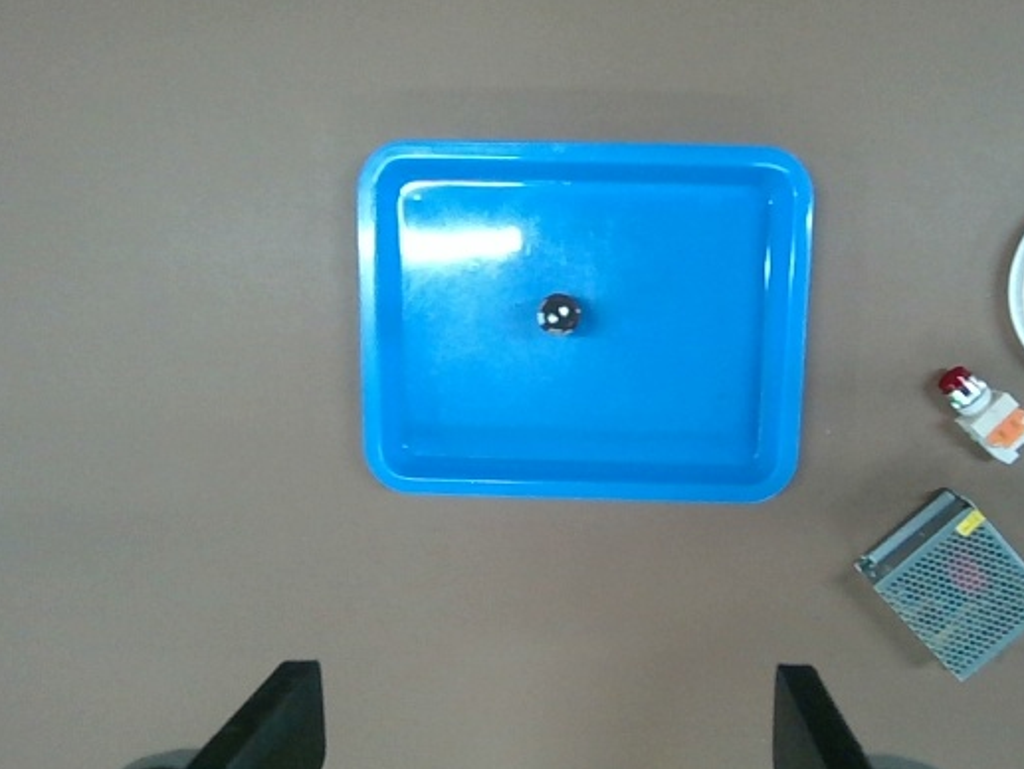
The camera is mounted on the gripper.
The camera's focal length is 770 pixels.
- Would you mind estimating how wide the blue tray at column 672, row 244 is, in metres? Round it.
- About 0.34 metres, judging by the image.
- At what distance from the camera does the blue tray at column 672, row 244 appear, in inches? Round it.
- Approximately 23 inches.
